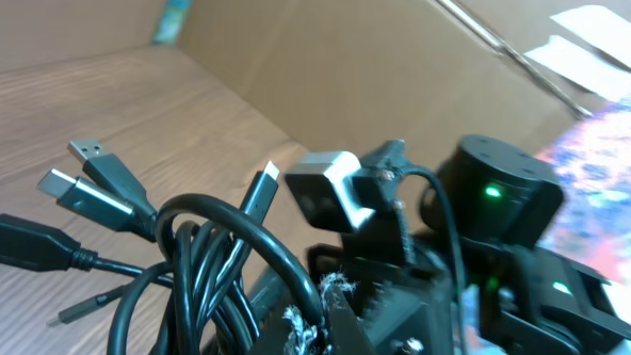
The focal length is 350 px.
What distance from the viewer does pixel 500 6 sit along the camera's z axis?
61.6 cm

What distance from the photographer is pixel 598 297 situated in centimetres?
22.0

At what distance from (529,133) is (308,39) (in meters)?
0.495

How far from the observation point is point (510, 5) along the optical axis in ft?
2.002

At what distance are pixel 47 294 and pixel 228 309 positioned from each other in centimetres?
36.2

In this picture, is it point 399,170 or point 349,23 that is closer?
point 399,170

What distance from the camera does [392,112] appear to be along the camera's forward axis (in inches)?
29.67

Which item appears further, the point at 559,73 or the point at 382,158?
the point at 559,73

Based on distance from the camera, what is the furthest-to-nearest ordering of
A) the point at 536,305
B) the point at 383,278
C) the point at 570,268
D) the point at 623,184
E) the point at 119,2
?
the point at 623,184 → the point at 119,2 → the point at 570,268 → the point at 536,305 → the point at 383,278

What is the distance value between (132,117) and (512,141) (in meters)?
0.734

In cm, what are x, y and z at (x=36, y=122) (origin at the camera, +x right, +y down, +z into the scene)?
(-40.0, -7.9, 49.7)

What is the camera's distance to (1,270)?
362mm

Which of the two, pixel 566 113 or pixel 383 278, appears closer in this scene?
pixel 383 278

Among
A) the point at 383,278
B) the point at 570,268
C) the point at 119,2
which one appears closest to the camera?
the point at 383,278

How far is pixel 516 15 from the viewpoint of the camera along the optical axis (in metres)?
0.614

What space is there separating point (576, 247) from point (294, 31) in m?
0.807

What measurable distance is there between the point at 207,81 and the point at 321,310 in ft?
2.675

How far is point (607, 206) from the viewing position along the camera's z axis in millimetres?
725

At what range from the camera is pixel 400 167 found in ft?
0.601

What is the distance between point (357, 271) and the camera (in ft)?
0.620

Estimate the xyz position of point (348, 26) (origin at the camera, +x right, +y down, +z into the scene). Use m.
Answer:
(0.066, -0.309, 0.703)

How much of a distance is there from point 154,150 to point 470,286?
1.732 feet

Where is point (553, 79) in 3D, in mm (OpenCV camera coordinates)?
(448, -184, 639)
